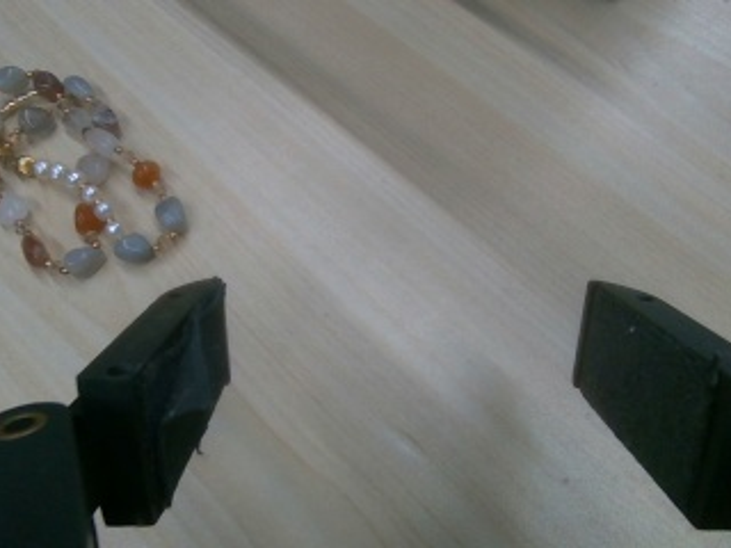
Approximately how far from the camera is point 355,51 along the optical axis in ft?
0.556

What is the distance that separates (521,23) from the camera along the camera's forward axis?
17.6cm

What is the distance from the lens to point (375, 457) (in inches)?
4.68

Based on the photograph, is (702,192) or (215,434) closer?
(215,434)

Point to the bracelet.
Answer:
(60, 172)

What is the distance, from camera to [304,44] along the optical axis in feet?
0.559

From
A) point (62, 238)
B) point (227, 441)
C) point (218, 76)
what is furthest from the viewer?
point (218, 76)

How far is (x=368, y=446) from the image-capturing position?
120mm

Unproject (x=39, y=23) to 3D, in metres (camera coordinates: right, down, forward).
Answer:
(-0.116, -0.089, 0.173)

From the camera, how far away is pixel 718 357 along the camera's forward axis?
0.068m

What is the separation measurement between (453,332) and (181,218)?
8.2 cm

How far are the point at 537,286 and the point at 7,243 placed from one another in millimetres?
150

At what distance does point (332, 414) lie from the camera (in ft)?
0.402

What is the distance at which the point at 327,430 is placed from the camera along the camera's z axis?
12.1 cm

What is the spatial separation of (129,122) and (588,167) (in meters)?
0.145

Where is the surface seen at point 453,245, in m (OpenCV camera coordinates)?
(0.025, -0.008, 0.141)

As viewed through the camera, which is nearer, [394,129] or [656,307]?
[656,307]

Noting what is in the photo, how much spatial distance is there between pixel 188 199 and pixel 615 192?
0.127 metres
